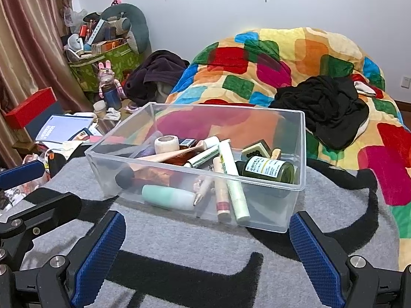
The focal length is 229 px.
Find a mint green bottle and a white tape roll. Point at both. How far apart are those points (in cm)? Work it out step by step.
Mint green bottle: pixel (168, 196), depth ≈ 25.1 cm
White tape roll: pixel (166, 143), depth ≈ 33.8 cm
Offset in the image plane ≈ 6.5 cm
Depth offset = 33.8 - 25.1 = 8.7 cm
Distance = √(offset in the image plane² + depth offset²) = √(6.5² + 8.7²) = 10.9 cm
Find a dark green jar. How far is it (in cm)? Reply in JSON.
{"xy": [267, 169], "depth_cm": 24.4}
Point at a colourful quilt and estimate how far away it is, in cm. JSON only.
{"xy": [284, 57], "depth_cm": 77.8}
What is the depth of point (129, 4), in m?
1.554
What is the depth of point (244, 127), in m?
0.340
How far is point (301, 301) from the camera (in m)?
0.159
